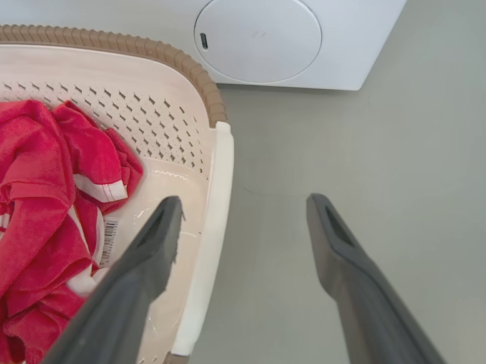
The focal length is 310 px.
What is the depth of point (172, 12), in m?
0.266
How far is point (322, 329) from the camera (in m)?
0.264
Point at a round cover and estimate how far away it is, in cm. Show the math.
Pixel: (257, 36)
Edge pixels: (195, 35), (322, 35)
Apparent span = 322 - 195 = 127 px
Real span ≈ 11.6 cm
Depth = focal length × real span / apparent span = 310 × 11.6 / 127 = 28.3 cm
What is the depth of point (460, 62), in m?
0.358
